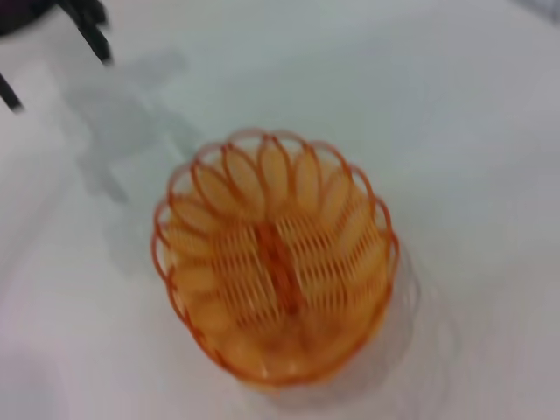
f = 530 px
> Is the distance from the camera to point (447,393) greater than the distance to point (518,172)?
No
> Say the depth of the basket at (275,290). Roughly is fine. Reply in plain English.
The depth of the basket at (275,290) is 332 millimetres.
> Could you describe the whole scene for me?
A round orange basket with a scalloped, looped edge sits on a plain whitish surface, with a reddish-brown strip visible in its middle. Dark shapes, probably part of the gripper, poke in at the upper left, and soft shadows fall nearby. The image is rather blurry.
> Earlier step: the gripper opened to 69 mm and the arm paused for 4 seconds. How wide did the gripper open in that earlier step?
The gripper opened to 69 mm.
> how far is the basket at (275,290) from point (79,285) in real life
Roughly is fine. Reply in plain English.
The segment joining point (79,285) and the basket at (275,290) has a length of 144 millimetres.
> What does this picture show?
It shows a woven-looking orange basket with a looped rim on a pale surface, seen from above.
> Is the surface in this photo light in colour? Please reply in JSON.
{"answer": "yes"}
